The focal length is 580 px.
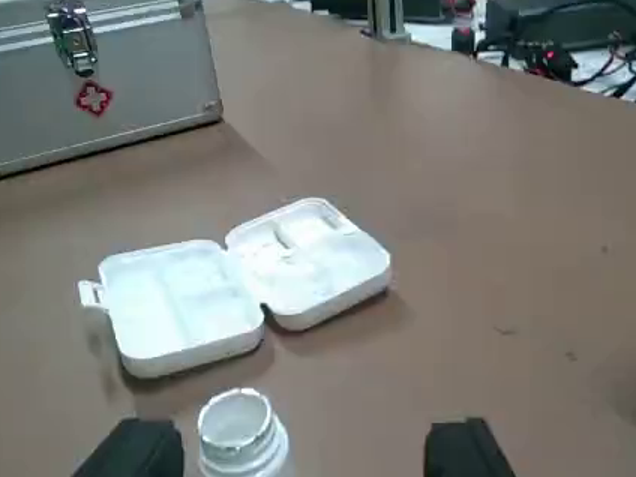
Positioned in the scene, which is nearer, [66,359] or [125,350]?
[125,350]

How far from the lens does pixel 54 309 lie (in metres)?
0.365

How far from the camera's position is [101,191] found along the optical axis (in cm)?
51.4

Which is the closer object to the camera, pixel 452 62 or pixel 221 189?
pixel 221 189

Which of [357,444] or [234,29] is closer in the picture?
[357,444]

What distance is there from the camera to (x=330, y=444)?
0.827 feet

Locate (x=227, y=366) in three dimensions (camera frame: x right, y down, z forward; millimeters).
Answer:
(-47, 67, 303)

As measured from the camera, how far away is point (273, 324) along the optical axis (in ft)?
1.075

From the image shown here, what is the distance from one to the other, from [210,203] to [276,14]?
79.6 cm

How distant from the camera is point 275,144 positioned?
0.562 metres

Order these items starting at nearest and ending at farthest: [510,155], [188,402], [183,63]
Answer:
1. [188,402]
2. [510,155]
3. [183,63]

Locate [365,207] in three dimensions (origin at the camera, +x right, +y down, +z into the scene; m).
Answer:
(0.036, -0.023, 0.435)

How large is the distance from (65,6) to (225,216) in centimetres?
24.8

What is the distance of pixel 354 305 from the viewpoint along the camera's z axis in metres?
0.335

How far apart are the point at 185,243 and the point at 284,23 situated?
77.9cm

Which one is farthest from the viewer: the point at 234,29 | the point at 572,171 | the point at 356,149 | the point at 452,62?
the point at 234,29

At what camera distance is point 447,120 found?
56.9cm

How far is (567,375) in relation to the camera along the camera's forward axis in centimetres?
27.0

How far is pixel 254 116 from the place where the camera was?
2.106 feet

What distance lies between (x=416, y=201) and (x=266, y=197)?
12.0 centimetres

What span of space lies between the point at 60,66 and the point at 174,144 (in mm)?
121

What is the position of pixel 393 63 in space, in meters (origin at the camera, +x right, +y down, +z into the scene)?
(0.100, -0.230, 0.762)

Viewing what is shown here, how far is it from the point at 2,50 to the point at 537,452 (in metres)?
0.519
